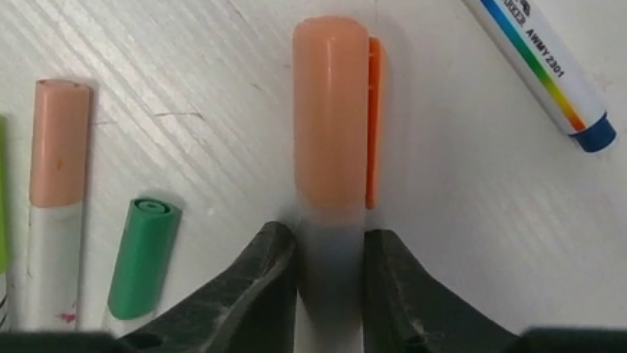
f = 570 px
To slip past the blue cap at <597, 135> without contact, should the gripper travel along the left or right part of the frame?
Left.
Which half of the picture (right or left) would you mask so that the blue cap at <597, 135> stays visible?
Left.
